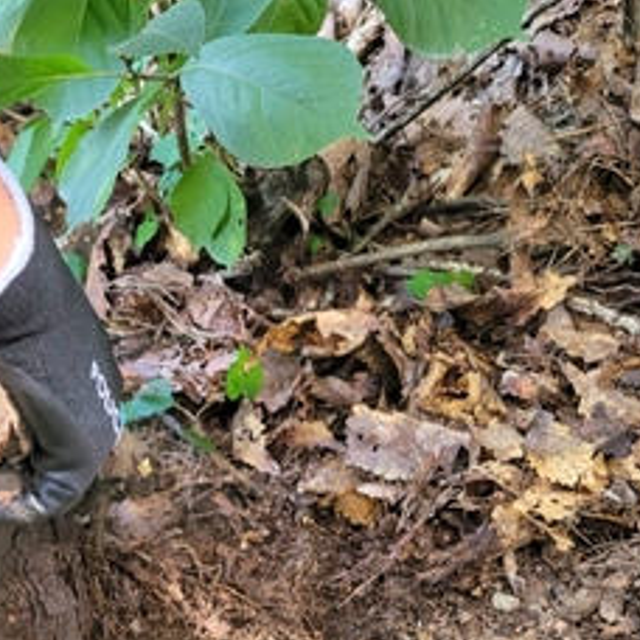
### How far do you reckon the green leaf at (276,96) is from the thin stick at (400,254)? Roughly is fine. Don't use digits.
thirty-three centimetres

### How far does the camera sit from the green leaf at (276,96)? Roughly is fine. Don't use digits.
seventy-one centimetres

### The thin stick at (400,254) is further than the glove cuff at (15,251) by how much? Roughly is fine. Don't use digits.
forty-five centimetres

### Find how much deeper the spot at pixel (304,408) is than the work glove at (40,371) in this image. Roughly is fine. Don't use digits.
thirty-five centimetres

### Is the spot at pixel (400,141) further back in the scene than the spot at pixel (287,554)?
yes

